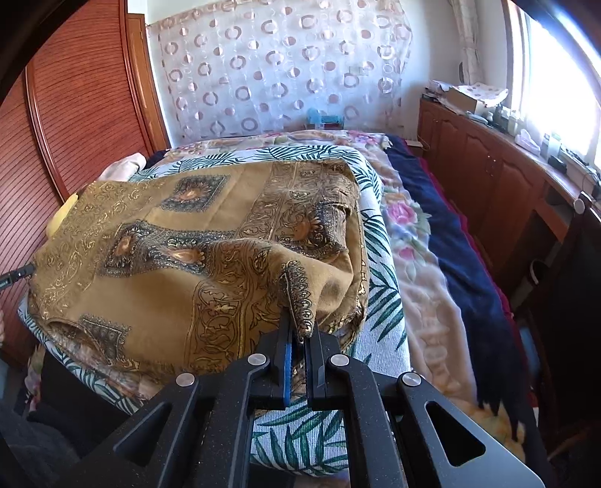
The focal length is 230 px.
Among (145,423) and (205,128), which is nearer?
(145,423)

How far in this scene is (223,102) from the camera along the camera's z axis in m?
1.659

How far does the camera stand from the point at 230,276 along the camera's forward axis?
0.612ft

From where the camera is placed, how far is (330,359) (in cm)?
7.5

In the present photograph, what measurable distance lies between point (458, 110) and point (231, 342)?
1.739 m

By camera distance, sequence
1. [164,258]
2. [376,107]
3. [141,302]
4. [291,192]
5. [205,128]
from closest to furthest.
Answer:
[141,302], [164,258], [291,192], [376,107], [205,128]

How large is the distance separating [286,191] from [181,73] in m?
2.208

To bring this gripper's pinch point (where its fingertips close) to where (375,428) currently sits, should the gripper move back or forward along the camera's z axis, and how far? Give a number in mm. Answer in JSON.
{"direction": "back", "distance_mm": 84}

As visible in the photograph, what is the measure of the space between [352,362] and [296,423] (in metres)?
0.084

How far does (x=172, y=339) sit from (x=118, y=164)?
0.553m

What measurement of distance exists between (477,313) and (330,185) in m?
0.446

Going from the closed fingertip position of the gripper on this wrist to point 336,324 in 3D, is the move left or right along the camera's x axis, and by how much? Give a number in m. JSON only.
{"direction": "right", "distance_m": 0.023}

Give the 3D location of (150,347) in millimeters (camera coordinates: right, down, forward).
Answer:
(-115, 70, 144)

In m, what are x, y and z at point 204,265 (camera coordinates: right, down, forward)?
(-0.089, 0.008, 0.208)

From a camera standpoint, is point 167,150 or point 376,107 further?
point 376,107

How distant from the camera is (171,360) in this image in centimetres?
13.7

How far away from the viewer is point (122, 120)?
817 mm

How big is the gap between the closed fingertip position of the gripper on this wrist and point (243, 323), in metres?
0.047

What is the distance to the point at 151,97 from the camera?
1458 mm

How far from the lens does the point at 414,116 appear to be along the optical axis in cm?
159.8

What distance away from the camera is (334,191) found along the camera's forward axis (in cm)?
24.9

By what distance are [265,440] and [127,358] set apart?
12.6cm

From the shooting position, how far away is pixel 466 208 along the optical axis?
114.7 cm

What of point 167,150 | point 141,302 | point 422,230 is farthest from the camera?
point 167,150

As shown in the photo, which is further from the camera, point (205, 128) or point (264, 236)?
point (205, 128)

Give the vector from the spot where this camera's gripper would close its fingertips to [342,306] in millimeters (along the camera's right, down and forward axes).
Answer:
(29, -3, 26)

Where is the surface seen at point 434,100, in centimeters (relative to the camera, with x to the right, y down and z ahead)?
(107.4, -123.8, 129.8)
